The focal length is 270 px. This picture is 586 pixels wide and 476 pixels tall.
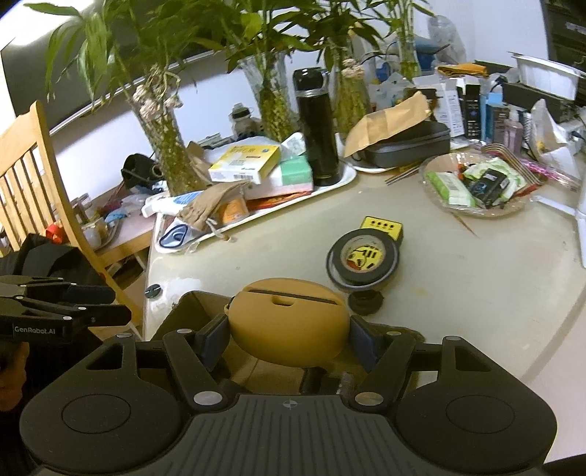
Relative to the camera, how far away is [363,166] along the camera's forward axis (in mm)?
565

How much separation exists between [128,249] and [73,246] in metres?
0.269

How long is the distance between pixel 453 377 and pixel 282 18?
617mm

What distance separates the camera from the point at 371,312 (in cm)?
29.9

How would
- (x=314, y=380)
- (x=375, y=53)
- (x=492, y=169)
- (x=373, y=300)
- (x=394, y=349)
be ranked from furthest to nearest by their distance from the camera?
(x=375, y=53), (x=492, y=169), (x=373, y=300), (x=314, y=380), (x=394, y=349)

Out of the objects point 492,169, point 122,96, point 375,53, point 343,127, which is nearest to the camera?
point 492,169

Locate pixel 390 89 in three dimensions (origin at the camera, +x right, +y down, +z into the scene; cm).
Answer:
(29.0, -47.5, 65.0)

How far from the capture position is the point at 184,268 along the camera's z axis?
0.450 meters

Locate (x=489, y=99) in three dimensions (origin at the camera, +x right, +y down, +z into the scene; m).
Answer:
(0.522, -0.408, 0.489)

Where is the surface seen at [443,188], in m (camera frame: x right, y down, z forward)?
(0.263, -0.114, 0.409)

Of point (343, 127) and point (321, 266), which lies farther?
point (343, 127)

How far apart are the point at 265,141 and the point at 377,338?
547mm

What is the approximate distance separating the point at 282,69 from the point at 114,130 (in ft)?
2.632

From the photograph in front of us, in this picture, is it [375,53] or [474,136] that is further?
[375,53]

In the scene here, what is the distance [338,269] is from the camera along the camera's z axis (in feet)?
1.024

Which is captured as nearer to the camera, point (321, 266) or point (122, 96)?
point (321, 266)

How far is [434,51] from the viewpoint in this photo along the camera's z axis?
891mm

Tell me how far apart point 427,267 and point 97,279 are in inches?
26.96

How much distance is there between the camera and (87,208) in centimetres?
85.4

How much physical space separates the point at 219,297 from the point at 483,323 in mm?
297

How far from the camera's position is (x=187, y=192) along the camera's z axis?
603mm

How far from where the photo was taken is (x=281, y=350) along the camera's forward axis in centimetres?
11.8

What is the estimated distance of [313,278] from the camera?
1.214 ft
